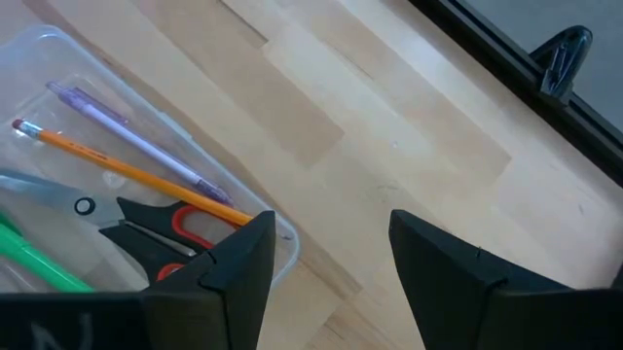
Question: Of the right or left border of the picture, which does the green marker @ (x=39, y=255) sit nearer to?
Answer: left

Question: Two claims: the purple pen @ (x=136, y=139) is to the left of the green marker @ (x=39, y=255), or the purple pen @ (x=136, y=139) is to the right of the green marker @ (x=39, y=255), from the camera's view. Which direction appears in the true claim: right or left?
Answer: right

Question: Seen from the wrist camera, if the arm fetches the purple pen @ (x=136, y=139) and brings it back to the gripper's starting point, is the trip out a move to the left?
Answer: yes

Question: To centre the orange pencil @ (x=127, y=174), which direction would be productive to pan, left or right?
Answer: left

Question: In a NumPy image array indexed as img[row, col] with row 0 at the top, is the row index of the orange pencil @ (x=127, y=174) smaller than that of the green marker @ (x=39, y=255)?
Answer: yes

